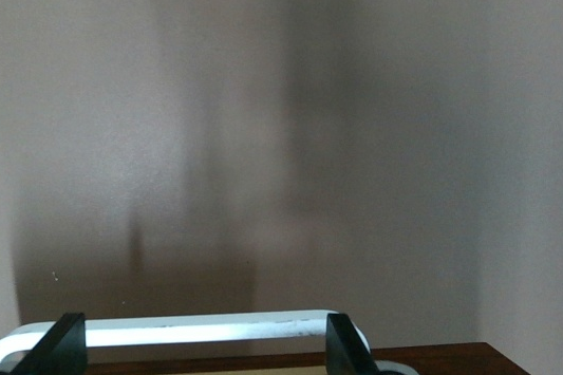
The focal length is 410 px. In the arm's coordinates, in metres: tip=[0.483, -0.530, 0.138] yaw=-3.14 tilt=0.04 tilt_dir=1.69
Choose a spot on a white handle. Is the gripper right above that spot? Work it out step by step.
White handle: at (176, 330)
Going straight down, the gripper lands at: (218, 226)
Error right in the picture ≈ -0.014 m
Error up in the picture ≈ -0.007 m
Picture right, in the arm's axes = (cos(yaw), sin(yaw)) = (cos(-3.14), sin(-3.14)) = (-1.000, -0.002)
Picture up, in the arm's axes = (-sin(yaw), cos(yaw)) = (0.002, -1.000)
Move = error right × picture right + error up × picture up = -0.014 × (-1.000, -0.002) + (-0.007) × (0.002, -1.000) = (0.014, 0.007) m
Goal = tip + move = (0.483, -0.530) + (0.014, 0.007) = (0.497, -0.523) m
Distance to move = √(0.014² + 0.007²) = 0.016 m
Lined up (within 0.02 m)? 0.016 < 0.02, so yes
